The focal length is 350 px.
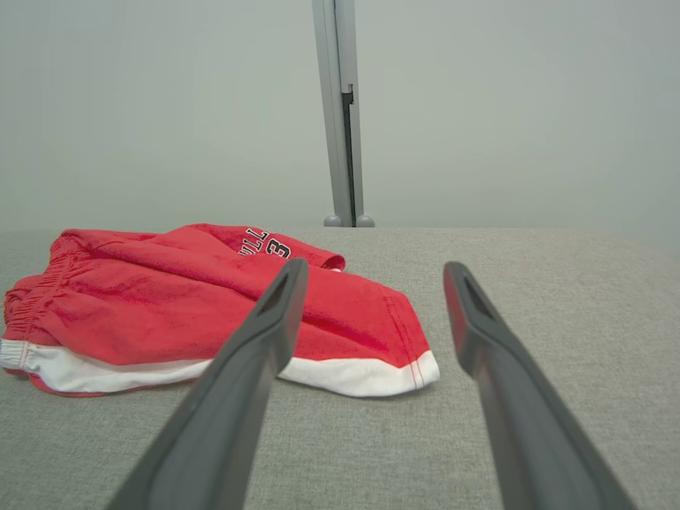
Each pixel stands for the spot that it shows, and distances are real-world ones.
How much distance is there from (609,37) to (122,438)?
75.9 cm

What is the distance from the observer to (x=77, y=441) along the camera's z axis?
8.72 inches

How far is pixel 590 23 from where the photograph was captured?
0.479 meters

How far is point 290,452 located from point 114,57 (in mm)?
759

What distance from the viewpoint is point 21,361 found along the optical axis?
0.827ft

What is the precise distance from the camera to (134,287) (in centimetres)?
28.3

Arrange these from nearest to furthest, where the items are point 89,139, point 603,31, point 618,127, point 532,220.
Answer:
point 603,31 → point 618,127 → point 532,220 → point 89,139

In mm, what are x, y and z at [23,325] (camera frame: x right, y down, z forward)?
(-218, 49, 257)

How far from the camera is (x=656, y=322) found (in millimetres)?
252

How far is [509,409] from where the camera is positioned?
0.063 m

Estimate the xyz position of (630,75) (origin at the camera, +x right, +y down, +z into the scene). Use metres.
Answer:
(0.473, -0.295, 0.499)

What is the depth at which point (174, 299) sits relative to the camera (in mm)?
270

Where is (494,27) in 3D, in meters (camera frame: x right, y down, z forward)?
(0.242, -0.361, 0.513)

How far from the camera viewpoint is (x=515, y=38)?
0.513 metres

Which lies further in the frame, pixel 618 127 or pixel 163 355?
pixel 618 127

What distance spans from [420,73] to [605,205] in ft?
1.434

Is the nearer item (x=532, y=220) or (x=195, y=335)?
(x=195, y=335)

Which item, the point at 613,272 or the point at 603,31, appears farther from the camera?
the point at 603,31

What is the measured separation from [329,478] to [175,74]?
70.9 cm

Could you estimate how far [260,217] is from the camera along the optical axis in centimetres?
77.5

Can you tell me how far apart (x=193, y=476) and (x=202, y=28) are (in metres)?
0.720

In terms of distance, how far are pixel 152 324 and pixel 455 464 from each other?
218 mm

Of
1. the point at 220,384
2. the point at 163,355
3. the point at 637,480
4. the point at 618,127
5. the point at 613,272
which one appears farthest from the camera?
the point at 618,127
